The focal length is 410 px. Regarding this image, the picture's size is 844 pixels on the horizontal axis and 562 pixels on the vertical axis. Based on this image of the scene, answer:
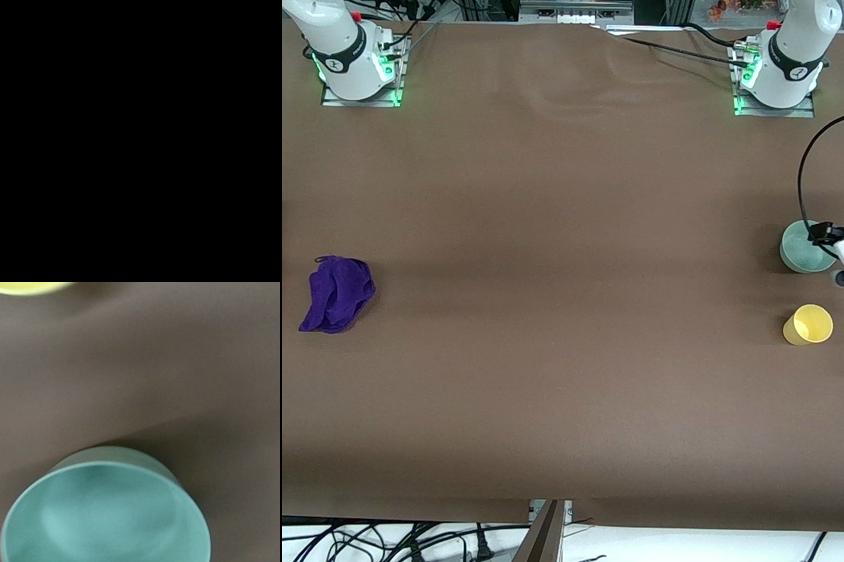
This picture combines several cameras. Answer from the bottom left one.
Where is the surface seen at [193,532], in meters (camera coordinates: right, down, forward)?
(0.035, 0.072, 0.265)

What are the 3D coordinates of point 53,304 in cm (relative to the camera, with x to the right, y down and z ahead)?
(-4.8, -6.5, 22.9)

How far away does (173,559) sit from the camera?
27.5 cm

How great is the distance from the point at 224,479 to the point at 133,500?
2.42 inches

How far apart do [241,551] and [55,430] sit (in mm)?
158

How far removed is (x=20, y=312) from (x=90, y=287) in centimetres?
4.2

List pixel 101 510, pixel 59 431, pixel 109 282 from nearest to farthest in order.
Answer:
pixel 109 282 < pixel 59 431 < pixel 101 510

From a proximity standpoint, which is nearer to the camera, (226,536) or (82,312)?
(82,312)

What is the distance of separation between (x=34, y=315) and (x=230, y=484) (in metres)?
0.162

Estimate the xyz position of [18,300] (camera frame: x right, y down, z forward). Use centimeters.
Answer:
(-6.7, -6.7, 22.9)

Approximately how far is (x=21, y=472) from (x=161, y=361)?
0.116 m

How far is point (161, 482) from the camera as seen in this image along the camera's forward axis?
271 millimetres

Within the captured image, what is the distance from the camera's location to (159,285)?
225mm

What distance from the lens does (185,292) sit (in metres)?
0.227

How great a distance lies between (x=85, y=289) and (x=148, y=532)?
6.51 inches

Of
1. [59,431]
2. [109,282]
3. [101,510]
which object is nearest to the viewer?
[109,282]

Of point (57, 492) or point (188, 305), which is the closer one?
point (188, 305)

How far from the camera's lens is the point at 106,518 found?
0.282 m

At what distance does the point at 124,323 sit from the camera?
233 millimetres

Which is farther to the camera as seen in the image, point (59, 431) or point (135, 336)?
point (59, 431)

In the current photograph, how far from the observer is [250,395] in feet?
0.817

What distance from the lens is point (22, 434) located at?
0.845 ft

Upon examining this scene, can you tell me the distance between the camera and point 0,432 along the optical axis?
0.257 m
